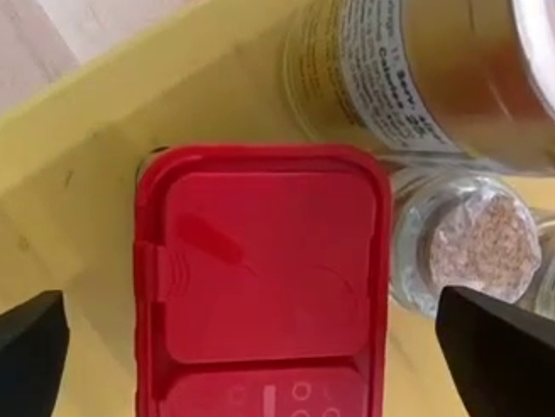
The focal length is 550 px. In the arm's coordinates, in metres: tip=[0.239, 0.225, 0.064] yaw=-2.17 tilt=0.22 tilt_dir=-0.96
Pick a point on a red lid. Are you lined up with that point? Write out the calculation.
Red lid: pixel (259, 322)
Spot straight below the gripper: (268, 320)
Gap right in the image ≈ -0.004 m
Gap up in the image ≈ 0.002 m
Image right, in the arm's axes = (cos(yaw), sin(yaw)) = (cos(-2.17), sin(-2.17)) = (-0.564, -0.826)
Image up, in the arm's axes = (-sin(yaw), cos(yaw)) = (0.826, -0.564)
Move = gap right · image right + gap up · image up = -0.004 · (-0.564, -0.826) + 0.002 · (0.826, -0.564) = (0.004, 0.002) m
Target = tip + move = (0.239, 0.225) + (0.004, 0.002) = (0.243, 0.227) m
Length of the move = √(0.004² + 0.002²) = 0.004 m
Lined up (within 0.02 m)? 0.004 < 0.02, so yes
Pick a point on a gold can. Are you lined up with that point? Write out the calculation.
Gold can: pixel (523, 41)
Spot straight below the gripper: (268, 320)
Gap right in the image ≈ 0.025 m
Gap up in the image ≈ 0.047 m
Image right, in the arm's axes = (cos(yaw), sin(yaw)) = (cos(-2.17), sin(-2.17)) = (-0.564, -0.826)
Image up, in the arm's axes = (-sin(yaw), cos(yaw)) = (0.826, -0.564)
Move = gap right · image right + gap up · image up = 0.025 · (-0.564, -0.826) + 0.047 · (0.826, -0.564) = (0.025, -0.047) m
Target = tip + move = (0.239, 0.225) + (0.025, -0.047) = (0.264, 0.178) m
Length of the move = √(0.025² + (-0.047)²) = 0.053 m
Lined up (within 0.02 m)? 0.053 ≥ 0.02, so no
